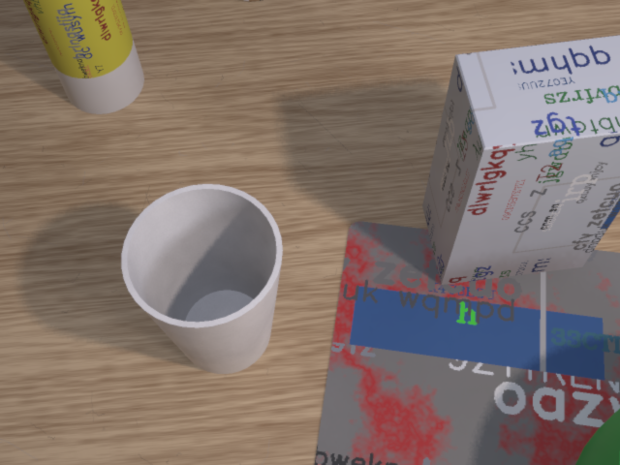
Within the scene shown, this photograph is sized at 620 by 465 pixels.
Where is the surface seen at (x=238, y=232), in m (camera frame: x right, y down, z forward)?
(-0.040, 0.000, 0.430)

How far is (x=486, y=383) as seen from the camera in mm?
457

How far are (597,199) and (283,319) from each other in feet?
0.65

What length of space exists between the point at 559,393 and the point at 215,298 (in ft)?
0.71

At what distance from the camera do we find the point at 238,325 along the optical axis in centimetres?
38.0

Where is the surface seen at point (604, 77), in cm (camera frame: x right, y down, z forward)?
(14.4, -7.6, 37.7)

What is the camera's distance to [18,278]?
1.629 feet

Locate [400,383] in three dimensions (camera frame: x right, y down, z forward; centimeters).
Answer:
(5.4, 9.0, 45.8)

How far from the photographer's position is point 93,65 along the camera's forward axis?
517 millimetres

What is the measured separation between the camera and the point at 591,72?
37.9 cm

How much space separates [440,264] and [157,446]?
205 mm

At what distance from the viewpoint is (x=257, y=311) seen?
38.0 centimetres

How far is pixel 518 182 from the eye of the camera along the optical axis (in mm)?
389

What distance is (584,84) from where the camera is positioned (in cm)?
37.5

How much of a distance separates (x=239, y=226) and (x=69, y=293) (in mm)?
142

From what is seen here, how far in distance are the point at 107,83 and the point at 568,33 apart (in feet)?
1.15

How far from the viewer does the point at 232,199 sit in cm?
40.6
